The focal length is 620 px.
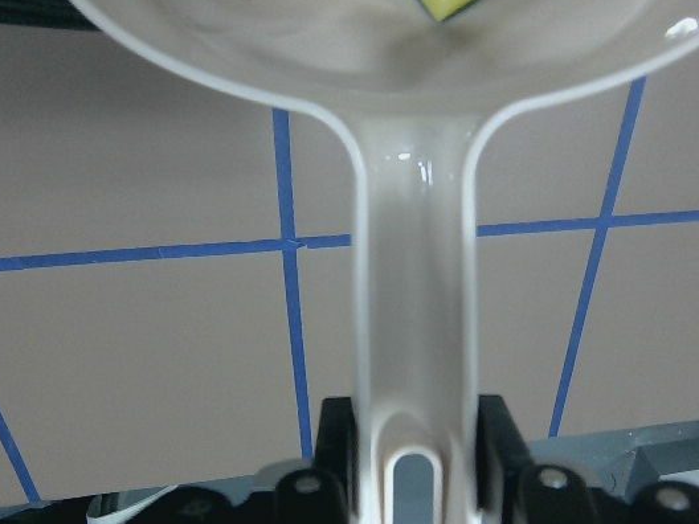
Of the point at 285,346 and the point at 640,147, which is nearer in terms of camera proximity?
the point at 640,147

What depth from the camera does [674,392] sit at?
585 millimetres

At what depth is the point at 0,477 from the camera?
0.517 metres

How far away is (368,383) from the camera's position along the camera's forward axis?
0.487 feet

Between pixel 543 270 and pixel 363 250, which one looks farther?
pixel 543 270

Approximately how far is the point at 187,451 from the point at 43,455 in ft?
0.375

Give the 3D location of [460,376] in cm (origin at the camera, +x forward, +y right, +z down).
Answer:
(14.6, 2.6, 2.7)

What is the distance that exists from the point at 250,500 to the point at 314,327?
1.212 ft

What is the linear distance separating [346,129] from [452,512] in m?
0.095

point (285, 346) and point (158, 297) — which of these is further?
point (285, 346)

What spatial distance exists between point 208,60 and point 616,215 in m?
0.380

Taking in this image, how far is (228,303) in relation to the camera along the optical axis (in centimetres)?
45.7

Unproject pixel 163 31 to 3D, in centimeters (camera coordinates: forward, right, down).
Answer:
(17.3, -5.1, -6.3)

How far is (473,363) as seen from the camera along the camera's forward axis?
0.144 meters

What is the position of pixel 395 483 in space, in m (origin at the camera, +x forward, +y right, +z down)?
(0.160, 0.012, 0.058)

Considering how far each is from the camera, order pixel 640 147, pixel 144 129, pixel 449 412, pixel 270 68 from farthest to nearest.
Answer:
pixel 640 147, pixel 144 129, pixel 270 68, pixel 449 412

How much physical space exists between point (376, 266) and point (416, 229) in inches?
0.53

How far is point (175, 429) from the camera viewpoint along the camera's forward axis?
20.32 inches

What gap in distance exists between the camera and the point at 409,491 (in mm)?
164

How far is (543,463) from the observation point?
0.115m

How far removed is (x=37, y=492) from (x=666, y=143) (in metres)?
0.578

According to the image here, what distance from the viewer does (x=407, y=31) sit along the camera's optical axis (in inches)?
7.89

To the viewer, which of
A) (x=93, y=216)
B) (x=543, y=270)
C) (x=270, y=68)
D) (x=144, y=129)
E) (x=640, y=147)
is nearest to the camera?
(x=270, y=68)
